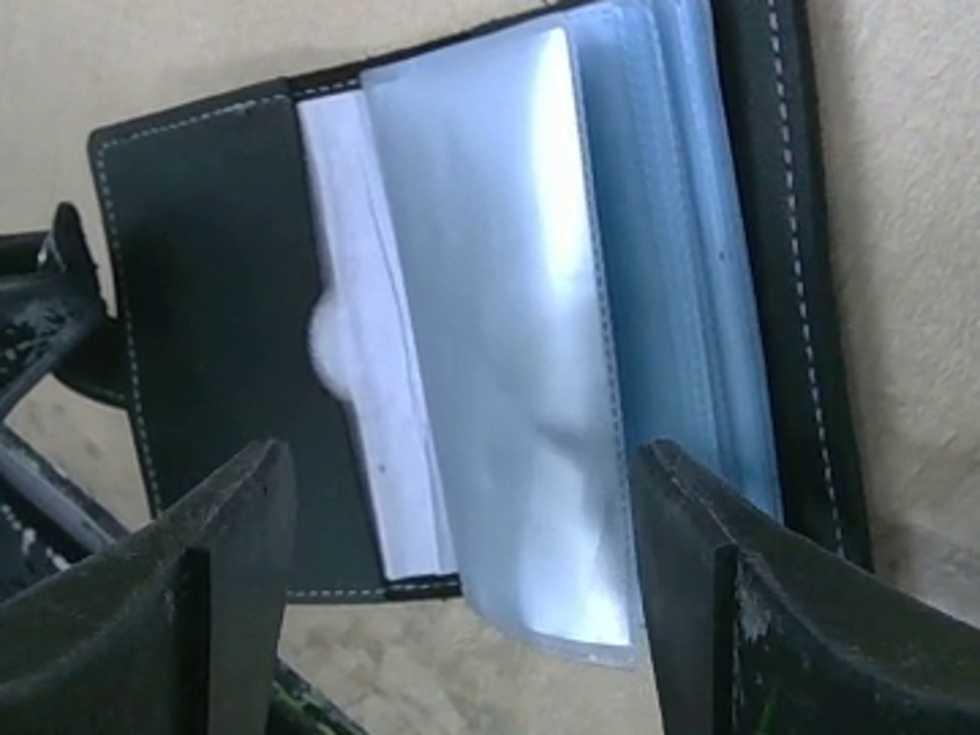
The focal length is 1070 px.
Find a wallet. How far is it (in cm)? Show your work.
Location: (515, 251)
Endpoints: (416, 48), (588, 656)
Span in the image = √((588 − 416)² + (656 − 48)²) = 632 px
True span ≈ 10.1 cm
Depth = focal length × true span ÷ span in the image = 1070 × 10.1 ÷ 632 = 17.1 cm
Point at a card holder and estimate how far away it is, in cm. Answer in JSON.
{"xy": [200, 183], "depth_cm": 21.5}
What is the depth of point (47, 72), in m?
0.28
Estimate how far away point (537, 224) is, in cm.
15.6
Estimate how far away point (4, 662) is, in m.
0.07
